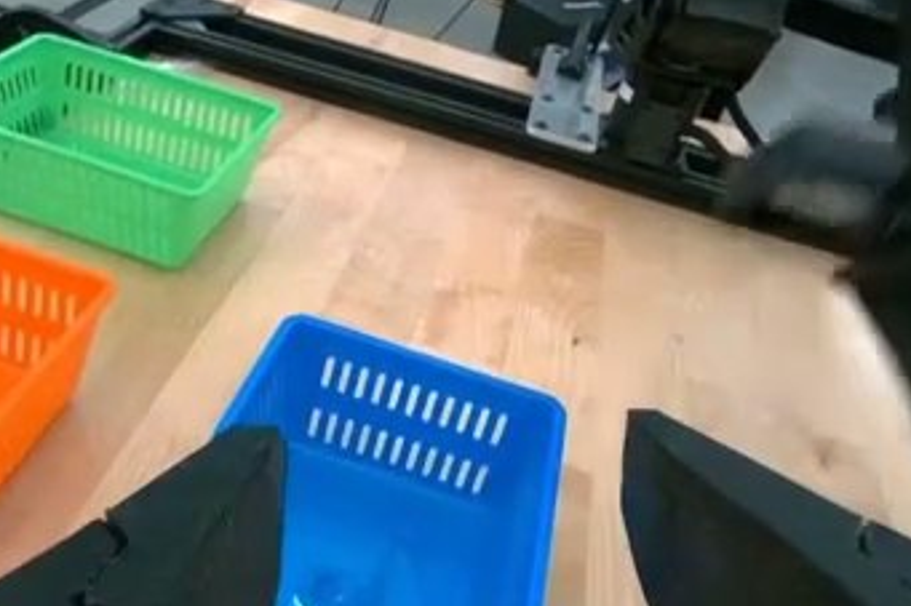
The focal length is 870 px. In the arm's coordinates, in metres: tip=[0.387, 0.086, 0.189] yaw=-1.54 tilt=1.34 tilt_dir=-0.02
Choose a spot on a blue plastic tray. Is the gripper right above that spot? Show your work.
Blue plastic tray: pixel (426, 444)
Spot straight below the gripper: below the image
Error right in the image ≈ 0.042 m
Error up in the image ≈ 0.173 m
Image right, in the arm's axes = (cos(yaw), sin(yaw)) = (cos(-1.54), sin(-1.54)) = (0.031, -1.000)
Image up, in the arm's axes = (-sin(yaw), cos(yaw)) = (1.000, 0.031)
Move = error right · image right + error up · image up = 0.042 · (0.031, -1.000) + 0.173 · (1.000, 0.031) = (0.174, -0.037) m
Goal = tip + move = (0.387, 0.086) + (0.174, -0.037) = (0.561, 0.049) m
Distance to move = √(0.174² + (-0.037)²) = 0.178 m
Lined up (within 0.02 m)? 0.178 ≥ 0.02, so no
